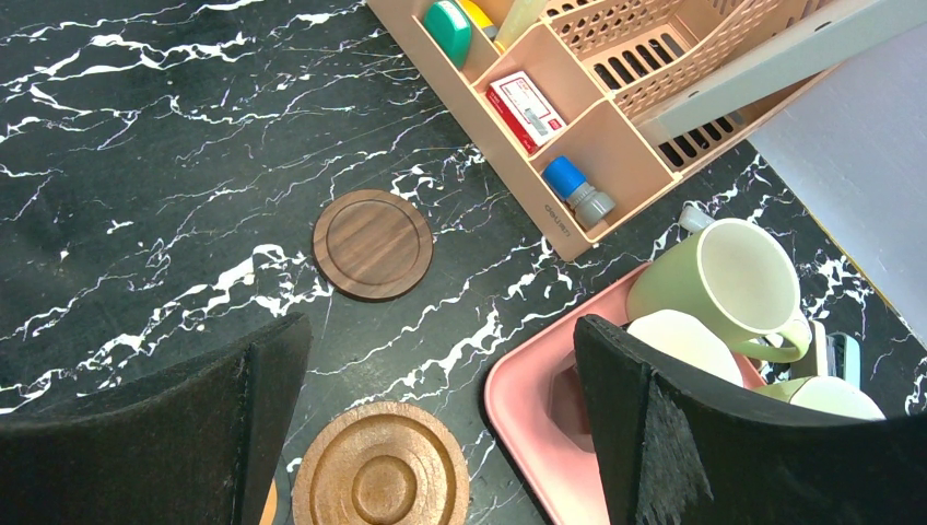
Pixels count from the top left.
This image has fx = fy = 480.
Operator: Distance between end-effector fingertips and the pink tray located at column 542, row 431?
Robot: 224mm.
Operator: How far left/right must the TCP travel to sit in line with the dark brown coaster located at column 372, row 235?
Robot: 59mm left.
Operator: Current distance from fingertips to the olive green cup located at column 723, row 278?
Robot: 274mm.
Operator: Going 300mm along the direction the fingers point: short of the dark brown coaster located at column 372, row 235 still?
Robot: No.
